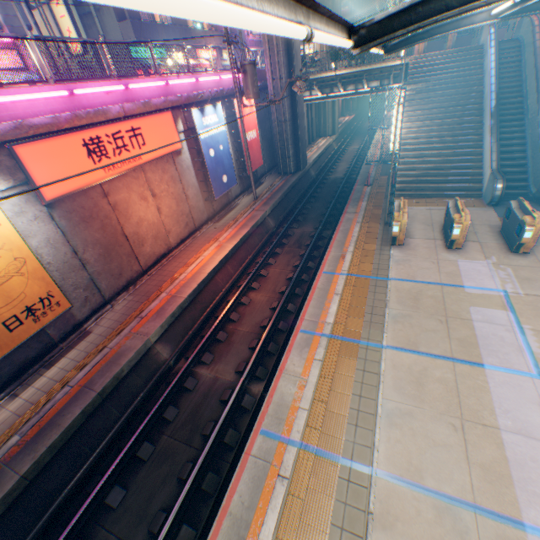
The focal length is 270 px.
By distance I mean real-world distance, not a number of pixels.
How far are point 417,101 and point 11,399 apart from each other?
75.3ft

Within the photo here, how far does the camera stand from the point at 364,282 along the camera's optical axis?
9508 millimetres

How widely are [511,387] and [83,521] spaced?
982 cm

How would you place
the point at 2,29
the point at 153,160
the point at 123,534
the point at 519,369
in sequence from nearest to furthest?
the point at 123,534
the point at 519,369
the point at 153,160
the point at 2,29

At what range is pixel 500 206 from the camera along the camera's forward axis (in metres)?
12.5

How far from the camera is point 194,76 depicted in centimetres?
1378

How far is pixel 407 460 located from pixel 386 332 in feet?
10.5

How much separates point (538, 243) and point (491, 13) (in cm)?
757

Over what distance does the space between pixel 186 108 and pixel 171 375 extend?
1201 centimetres

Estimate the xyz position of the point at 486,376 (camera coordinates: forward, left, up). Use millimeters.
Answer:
(6168, -4944, -2438)

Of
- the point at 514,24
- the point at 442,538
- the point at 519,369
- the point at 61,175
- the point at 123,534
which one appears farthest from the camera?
the point at 514,24

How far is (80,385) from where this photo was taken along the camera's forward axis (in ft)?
25.0

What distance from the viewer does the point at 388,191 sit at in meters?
11.6

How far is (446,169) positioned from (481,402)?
514 inches

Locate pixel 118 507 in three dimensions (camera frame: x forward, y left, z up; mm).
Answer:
(6184, 3469, -5440)

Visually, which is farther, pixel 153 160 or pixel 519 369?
pixel 153 160

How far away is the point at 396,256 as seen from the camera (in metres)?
10.5

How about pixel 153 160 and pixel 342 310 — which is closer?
pixel 342 310

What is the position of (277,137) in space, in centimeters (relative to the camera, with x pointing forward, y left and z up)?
(2002, -53, 979)

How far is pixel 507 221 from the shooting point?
1017cm

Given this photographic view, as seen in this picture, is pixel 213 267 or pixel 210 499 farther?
pixel 213 267

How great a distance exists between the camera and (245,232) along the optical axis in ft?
46.4

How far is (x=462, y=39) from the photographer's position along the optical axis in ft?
87.5
